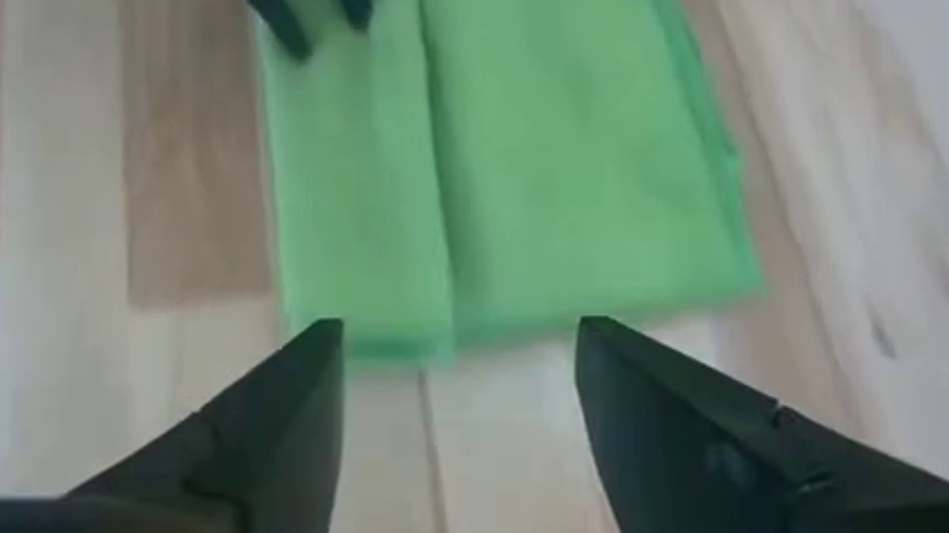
the green towel at <506, 160> depth along approach from the fingertips	13.5cm.
hand lateral shift for the green towel at <506, 160>	2.9cm right.
